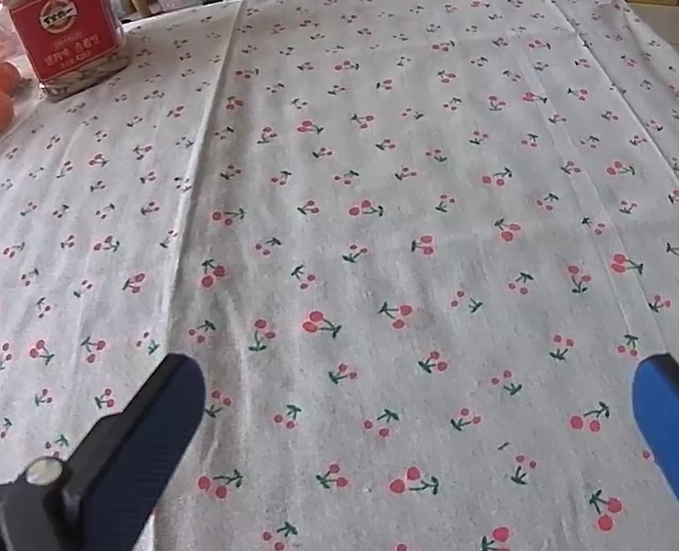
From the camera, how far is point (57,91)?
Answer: 393mm
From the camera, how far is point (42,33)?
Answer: 348mm
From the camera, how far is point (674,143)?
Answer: 282mm
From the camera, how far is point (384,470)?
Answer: 198mm
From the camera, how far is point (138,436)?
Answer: 87mm
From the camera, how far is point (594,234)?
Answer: 251mm
